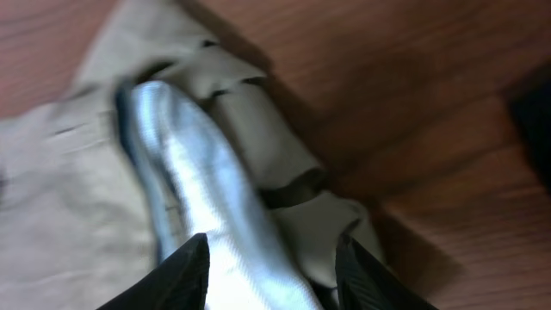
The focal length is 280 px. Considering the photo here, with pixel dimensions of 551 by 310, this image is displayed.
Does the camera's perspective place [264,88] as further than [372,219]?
Yes

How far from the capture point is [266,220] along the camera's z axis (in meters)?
0.117

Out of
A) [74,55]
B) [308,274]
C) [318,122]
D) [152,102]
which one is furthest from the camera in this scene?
[74,55]

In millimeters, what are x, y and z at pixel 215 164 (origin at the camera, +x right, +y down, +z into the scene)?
(-26, 5, 127)

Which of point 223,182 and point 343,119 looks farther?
point 343,119

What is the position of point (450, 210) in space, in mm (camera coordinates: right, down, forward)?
(87, 28, 136)

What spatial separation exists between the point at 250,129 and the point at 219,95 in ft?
0.086

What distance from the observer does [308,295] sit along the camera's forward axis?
110mm

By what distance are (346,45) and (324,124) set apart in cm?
4.6

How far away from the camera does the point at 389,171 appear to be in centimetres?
14.6

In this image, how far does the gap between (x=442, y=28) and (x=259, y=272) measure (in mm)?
149

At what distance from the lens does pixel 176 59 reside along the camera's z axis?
0.509ft

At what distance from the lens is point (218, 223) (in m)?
0.123

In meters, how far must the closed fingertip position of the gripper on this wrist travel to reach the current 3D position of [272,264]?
0.022

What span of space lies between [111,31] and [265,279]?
0.178 m

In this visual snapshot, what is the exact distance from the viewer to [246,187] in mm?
121

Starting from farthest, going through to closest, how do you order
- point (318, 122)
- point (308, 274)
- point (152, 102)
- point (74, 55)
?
point (74, 55), point (318, 122), point (152, 102), point (308, 274)

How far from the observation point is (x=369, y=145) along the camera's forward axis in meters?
0.150

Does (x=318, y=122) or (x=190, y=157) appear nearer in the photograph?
(x=190, y=157)

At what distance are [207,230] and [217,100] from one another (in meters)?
0.064

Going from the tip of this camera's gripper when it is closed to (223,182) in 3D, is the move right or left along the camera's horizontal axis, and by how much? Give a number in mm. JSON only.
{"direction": "left", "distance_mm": 22}

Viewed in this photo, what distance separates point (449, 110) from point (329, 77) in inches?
2.52

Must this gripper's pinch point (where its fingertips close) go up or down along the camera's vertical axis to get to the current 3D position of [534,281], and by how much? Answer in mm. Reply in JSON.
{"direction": "down", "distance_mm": 22}

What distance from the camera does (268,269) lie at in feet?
0.376

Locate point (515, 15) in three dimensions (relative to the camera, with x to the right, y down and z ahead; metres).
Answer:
(0.116, -0.066, 0.132)

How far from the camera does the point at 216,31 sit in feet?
0.605

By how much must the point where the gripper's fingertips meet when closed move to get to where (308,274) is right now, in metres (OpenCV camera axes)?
(0.015, 0.014, 0.019)
